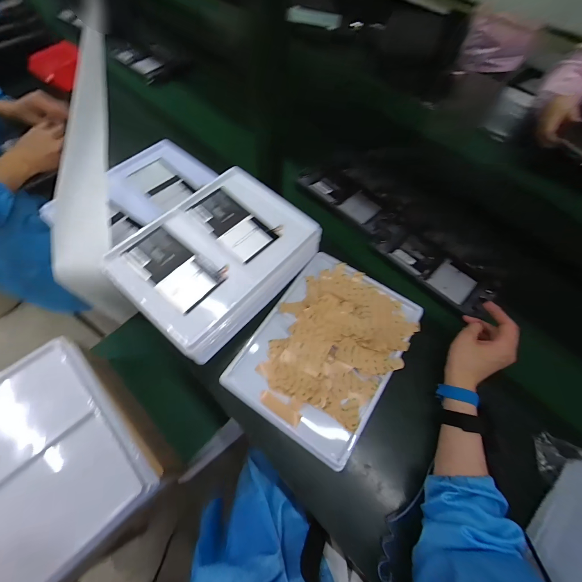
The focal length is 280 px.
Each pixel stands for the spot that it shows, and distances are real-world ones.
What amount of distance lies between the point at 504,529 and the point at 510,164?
94.9cm

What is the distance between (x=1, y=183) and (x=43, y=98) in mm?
274

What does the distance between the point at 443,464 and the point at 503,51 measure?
2071 mm

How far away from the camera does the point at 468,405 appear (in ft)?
1.397

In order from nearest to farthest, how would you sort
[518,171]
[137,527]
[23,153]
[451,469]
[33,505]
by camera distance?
[451,469] < [33,505] < [23,153] < [518,171] < [137,527]

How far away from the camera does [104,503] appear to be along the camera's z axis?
57.8 centimetres

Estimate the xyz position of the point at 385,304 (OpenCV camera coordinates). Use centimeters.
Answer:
(18.8, 2.6, 56.0)

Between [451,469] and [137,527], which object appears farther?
[137,527]

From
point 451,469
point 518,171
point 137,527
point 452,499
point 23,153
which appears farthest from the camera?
point 137,527

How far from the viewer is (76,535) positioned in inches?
21.07

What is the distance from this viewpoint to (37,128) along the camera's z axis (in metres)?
0.648

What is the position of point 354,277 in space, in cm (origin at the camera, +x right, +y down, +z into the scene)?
(12.8, -2.7, 57.3)

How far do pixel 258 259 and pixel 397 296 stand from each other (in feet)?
0.930

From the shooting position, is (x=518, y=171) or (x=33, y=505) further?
(x=518, y=171)

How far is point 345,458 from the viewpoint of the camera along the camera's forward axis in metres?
0.438

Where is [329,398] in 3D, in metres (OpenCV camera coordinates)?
(0.065, 0.184, 0.480)

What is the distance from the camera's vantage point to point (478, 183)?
97.0cm

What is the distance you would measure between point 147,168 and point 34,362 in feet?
1.536

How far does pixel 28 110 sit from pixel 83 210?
0.463 m

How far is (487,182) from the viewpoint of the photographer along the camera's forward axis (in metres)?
0.931

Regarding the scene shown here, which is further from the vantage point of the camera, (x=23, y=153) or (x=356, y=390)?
(x=23, y=153)

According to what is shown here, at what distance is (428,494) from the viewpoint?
1.308ft

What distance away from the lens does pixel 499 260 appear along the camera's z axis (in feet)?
2.664
